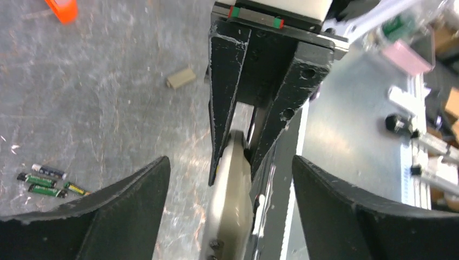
Q1. Measure the sideways offset of the white strip seen at (301,132) from the jaws. [cm] Positive means left.
A1. -15.7

Q2. Quick one: lateral offset from the jaws to the battery seen at (26,177) in cm? Use signs: + is left.
A2. 27.0

Q3. how much further forward from the gripper tips to the battery seen at (26,177)
[cm]
A3. 6.7

Q4. How far is the white strip seen at (301,132) beyond where the jaws currently end, along the gripper axis in cm?
A4. 24.8

